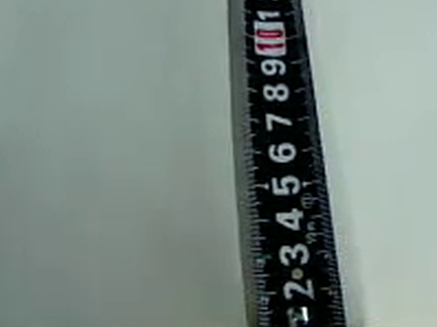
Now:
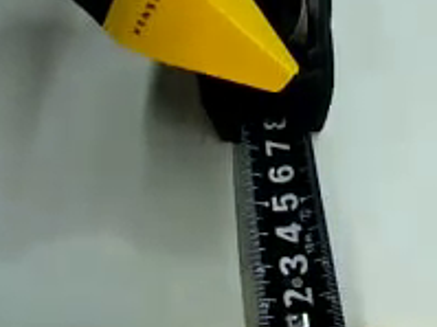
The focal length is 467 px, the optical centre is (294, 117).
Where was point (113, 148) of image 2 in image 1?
out of view
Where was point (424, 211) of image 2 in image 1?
out of view
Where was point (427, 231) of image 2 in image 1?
out of view
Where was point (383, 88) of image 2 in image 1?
out of view
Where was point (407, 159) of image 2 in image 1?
out of view
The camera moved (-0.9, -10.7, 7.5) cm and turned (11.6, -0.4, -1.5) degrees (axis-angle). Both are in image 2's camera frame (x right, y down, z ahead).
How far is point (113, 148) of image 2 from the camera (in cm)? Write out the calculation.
Same point in image 1: out of view, so can't triangulate
Depth ≈ 16.8 cm
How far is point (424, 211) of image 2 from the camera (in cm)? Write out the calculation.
Same point in image 1: out of view, so can't triangulate
Depth ≈ 15.1 cm
